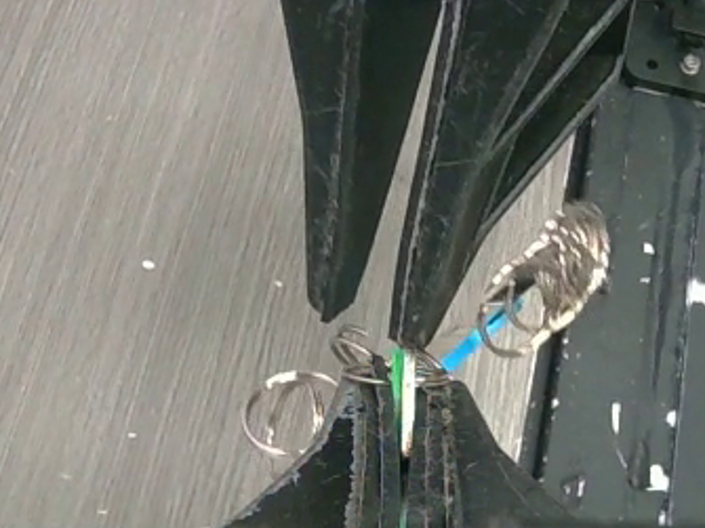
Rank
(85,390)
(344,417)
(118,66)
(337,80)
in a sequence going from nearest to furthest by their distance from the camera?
(344,417) < (337,80) < (85,390) < (118,66)

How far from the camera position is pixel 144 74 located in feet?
1.433

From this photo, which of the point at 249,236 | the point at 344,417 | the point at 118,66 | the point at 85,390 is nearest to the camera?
the point at 344,417

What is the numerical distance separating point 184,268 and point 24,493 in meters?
0.121

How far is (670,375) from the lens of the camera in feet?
1.263

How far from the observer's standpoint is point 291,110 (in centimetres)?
43.1

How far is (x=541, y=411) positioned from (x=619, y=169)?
0.442ft

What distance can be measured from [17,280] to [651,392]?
30.3 cm

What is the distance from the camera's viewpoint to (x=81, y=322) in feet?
1.288

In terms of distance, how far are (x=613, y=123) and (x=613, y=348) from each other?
0.124m

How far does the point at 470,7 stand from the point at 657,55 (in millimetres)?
349

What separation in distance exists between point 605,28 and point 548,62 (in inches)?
0.97

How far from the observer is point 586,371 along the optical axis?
38.5 cm

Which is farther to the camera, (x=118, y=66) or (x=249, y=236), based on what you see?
(x=118, y=66)

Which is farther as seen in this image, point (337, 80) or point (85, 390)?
point (85, 390)

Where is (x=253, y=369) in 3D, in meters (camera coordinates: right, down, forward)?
(-0.045, 0.049, 0.386)

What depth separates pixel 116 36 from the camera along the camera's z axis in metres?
0.444

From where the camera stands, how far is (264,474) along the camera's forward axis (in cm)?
37.0

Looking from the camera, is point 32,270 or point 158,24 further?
point 158,24

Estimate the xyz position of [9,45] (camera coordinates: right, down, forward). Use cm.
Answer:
(-17.5, -11.2, 44.2)

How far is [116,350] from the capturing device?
0.388 m

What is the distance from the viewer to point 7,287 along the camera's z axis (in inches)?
15.67

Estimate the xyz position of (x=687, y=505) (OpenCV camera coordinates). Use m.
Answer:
(0.153, 0.111, 0.362)
